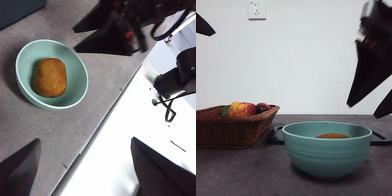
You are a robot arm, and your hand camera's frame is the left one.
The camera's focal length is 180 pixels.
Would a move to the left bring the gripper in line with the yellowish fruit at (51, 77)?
yes
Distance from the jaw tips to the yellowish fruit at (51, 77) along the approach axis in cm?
19.1
